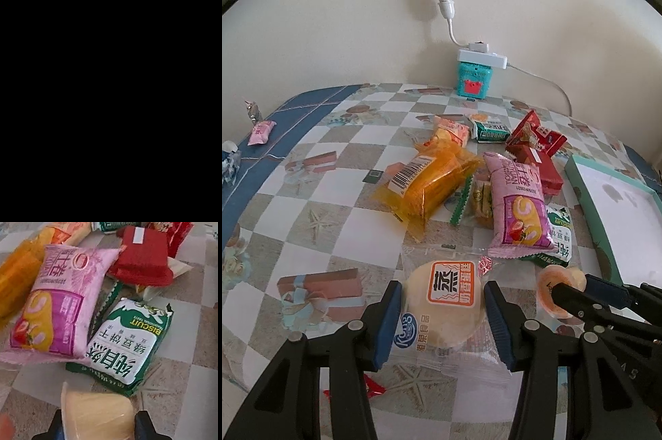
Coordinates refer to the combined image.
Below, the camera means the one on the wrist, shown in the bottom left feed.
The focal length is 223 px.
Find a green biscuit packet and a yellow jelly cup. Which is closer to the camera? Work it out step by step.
Green biscuit packet: at (127, 349), depth ≈ 14.6 cm
Yellow jelly cup: at (95, 409), depth ≈ 11.4 cm
Compare the depths: 11.4 < 14.6
Answer: yellow jelly cup
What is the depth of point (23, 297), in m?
0.210
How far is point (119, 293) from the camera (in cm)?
20.5
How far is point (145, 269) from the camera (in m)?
0.165
